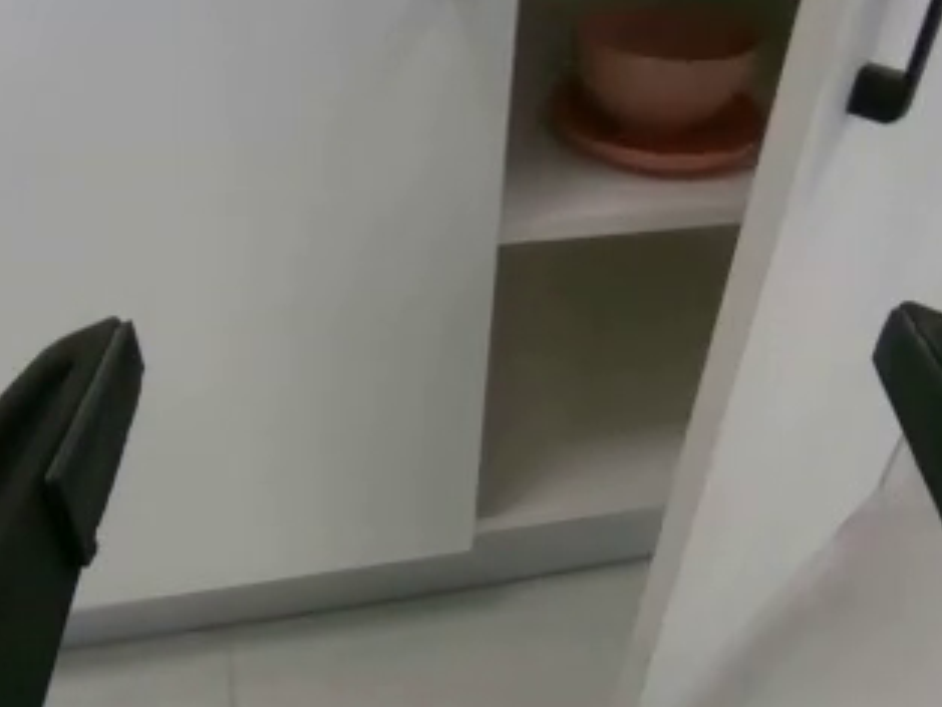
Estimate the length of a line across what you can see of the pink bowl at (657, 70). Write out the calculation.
Physical span ≈ 12.4 cm
Endpoints: (579, 70), (750, 70)
Apparent span = 750 − 579 = 171 px
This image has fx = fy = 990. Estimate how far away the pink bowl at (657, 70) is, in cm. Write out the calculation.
Depth = focal length × physical span / apparent span = 990 × 12.4 / 171 = 71.8 cm
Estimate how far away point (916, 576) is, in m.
0.945
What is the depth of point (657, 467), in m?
0.883
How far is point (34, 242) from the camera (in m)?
0.563
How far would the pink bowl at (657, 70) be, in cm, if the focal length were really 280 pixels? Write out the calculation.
Depth = focal length × physical span / apparent span = 280 × 12.4 / 171 = 20.3 cm
